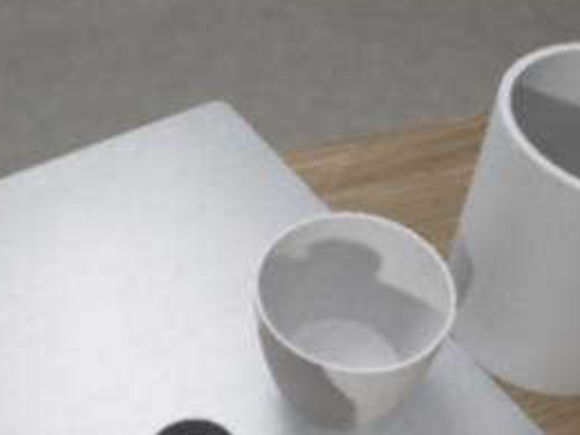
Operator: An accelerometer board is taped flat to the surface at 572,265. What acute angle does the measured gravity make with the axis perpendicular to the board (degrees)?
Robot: ~90 degrees
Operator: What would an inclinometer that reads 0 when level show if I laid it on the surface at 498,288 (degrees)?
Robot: ~90 degrees
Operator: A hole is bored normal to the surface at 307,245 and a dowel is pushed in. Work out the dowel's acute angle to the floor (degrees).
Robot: ~5 degrees
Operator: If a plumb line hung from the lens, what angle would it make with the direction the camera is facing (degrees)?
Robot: ~44 degrees
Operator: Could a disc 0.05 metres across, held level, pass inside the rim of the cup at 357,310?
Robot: Yes
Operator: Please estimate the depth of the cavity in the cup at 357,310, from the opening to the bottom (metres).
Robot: ~0.06 metres
